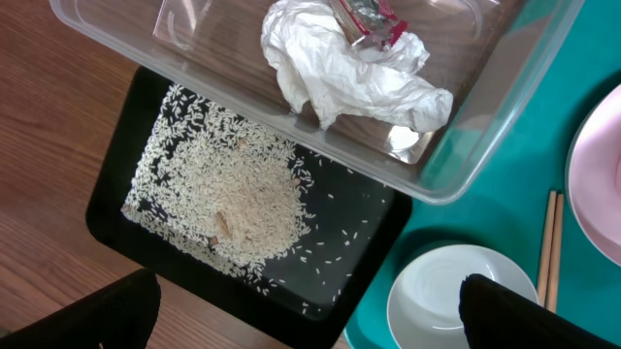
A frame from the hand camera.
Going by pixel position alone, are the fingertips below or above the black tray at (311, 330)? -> above
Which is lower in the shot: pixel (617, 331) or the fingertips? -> pixel (617, 331)
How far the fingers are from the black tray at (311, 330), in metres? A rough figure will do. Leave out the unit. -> 0.26
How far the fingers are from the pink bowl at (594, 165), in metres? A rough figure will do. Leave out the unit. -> 0.29
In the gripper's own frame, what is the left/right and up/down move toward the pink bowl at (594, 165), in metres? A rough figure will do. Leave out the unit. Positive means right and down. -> (0.24, 0.04)
